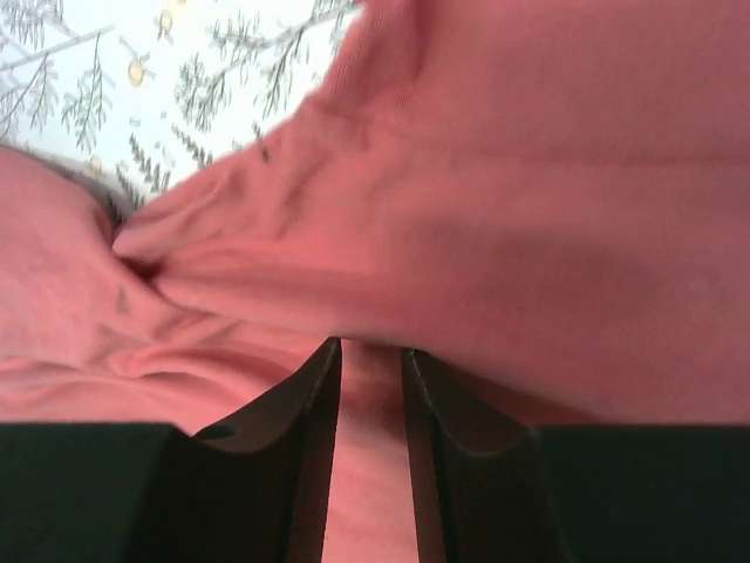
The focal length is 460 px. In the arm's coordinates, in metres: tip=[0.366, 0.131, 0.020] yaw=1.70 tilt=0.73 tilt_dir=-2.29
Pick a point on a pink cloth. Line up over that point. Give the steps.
Pink cloth: at (506, 192)
Spot straight below the gripper: (371, 345)
Gap right in the picture: about 0.037 m
Gap up in the picture: about 0.052 m
Picture right, in the arm's axes = (cos(yaw), sin(yaw)) = (cos(1.70), sin(1.70)) = (-0.129, 0.992)
Picture up, in the arm's axes = (-sin(yaw), cos(yaw)) = (-0.992, -0.129)
Move = gap right * picture right + gap up * picture up = 0.037 * (-0.129, 0.992) + 0.052 * (-0.992, -0.129) = (-0.056, 0.030) m
Target = tip + move = (0.366, 0.131) + (-0.056, 0.030) = (0.310, 0.161) m
Distance to move = sqrt((-0.056)^2 + 0.030^2) = 0.064 m
Lined up before moving (within 0.02 m)? 0.064 >= 0.02, so no
